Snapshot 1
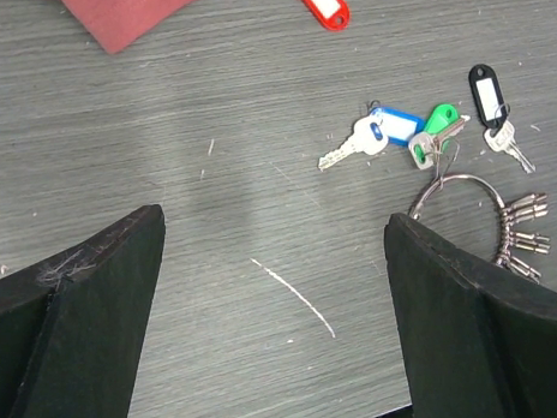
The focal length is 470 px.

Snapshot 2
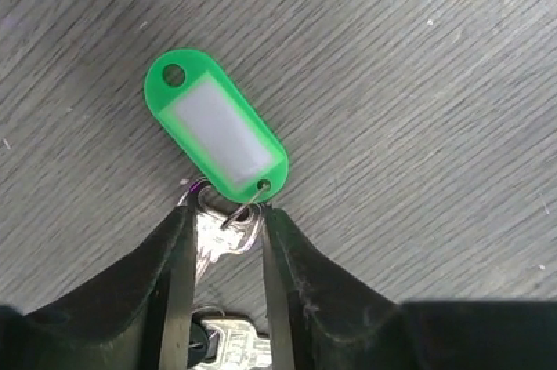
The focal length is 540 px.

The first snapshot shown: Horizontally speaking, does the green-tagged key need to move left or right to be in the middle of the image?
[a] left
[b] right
a
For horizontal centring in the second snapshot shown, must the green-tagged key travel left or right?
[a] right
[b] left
a
